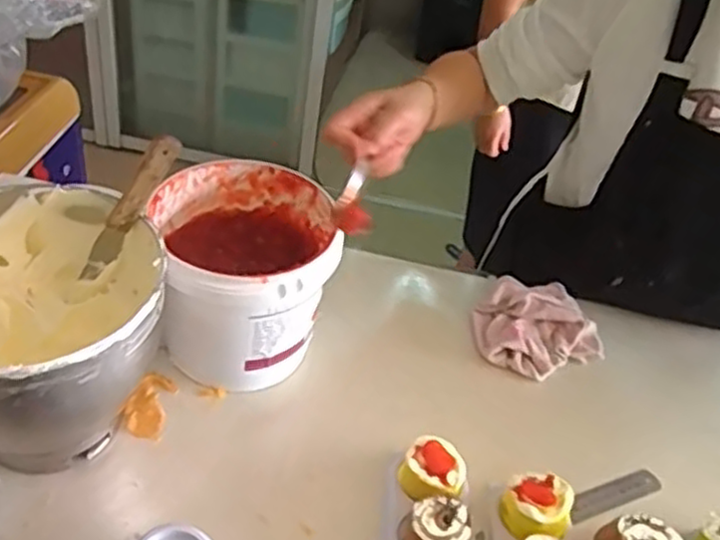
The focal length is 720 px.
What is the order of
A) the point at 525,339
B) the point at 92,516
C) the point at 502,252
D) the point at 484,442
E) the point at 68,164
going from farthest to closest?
the point at 68,164, the point at 502,252, the point at 525,339, the point at 484,442, the point at 92,516

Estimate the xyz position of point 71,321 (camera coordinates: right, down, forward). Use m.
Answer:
(-0.283, 0.050, 0.677)

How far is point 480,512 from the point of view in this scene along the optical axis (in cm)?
74.9

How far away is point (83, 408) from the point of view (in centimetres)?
59.8

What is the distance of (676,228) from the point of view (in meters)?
0.886

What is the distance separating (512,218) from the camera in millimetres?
1138

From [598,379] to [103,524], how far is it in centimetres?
60.3

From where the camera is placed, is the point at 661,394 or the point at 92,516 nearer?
the point at 92,516

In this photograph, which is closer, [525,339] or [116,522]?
[116,522]

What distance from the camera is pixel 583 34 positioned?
83.9cm

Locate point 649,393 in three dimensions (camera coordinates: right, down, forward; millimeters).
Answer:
(355, 152, 948)

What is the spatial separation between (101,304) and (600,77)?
61.3 cm

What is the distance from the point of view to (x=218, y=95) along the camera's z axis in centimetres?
271.9

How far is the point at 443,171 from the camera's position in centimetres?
268.7

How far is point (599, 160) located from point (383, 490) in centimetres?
47.9

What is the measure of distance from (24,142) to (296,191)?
62.7cm

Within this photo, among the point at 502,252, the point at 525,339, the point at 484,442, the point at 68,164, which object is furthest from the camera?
the point at 68,164

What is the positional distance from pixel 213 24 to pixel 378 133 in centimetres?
206.1

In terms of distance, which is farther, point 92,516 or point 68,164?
point 68,164

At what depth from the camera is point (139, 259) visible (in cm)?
71.9

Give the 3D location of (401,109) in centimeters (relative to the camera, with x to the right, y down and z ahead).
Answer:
(3.9, -16.2, 72.6)

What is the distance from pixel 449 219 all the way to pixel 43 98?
5.692ft

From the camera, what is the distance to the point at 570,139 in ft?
3.258
